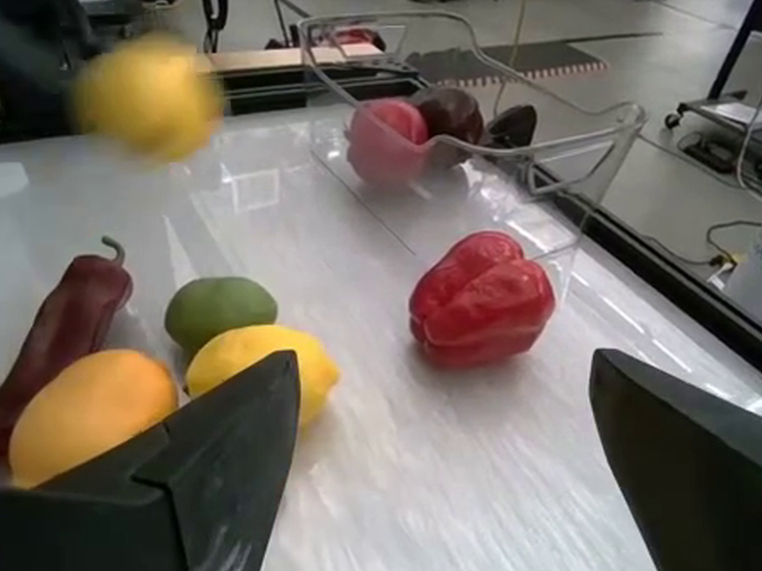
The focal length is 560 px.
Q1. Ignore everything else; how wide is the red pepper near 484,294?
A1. 7.6 cm

